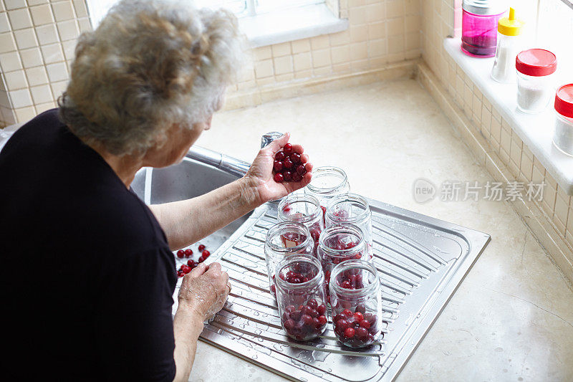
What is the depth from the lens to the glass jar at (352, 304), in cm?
127.1
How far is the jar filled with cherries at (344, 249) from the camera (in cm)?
136.8
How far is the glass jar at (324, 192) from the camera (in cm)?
157.7
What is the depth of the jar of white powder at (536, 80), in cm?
153.0
